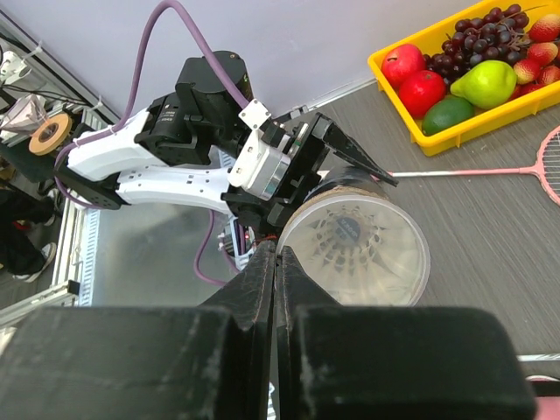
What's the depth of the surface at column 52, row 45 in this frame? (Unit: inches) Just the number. 23.5
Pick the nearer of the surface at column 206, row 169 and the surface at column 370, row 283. surface at column 370, row 283
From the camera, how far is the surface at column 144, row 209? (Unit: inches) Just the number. 30.8
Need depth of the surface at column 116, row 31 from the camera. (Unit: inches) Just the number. 23.6
